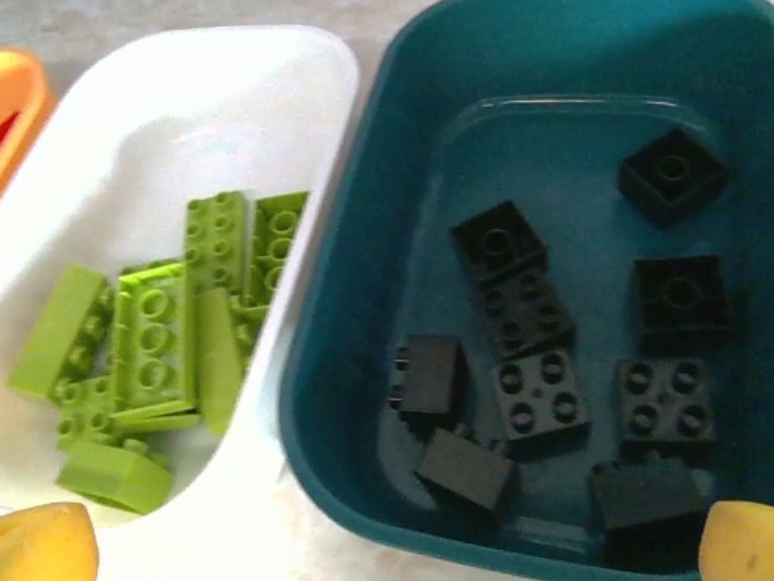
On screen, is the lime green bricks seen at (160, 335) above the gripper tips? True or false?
True.
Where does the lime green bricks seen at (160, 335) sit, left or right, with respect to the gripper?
Left, that's it.
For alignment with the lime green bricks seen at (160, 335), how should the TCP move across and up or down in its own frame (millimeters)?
Move the gripper 99 millimeters left and 53 millimeters down.
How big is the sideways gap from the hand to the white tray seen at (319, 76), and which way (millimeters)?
Roughly 38 millimeters left.
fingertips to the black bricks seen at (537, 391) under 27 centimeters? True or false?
True
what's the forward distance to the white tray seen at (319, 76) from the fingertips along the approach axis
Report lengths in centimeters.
Estimated 26.1 centimeters.
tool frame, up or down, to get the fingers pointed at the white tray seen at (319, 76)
In the gripper's frame, pointing straight at the white tray seen at (319, 76) requires the gripper to move up.
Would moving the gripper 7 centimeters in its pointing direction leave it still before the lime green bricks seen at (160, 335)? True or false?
True
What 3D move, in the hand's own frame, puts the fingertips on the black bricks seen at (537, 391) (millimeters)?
Measured from the fingertips in the end effector's frame, the black bricks seen at (537, 391) lies 53 millimeters right, 60 millimeters down and 126 millimeters forward.
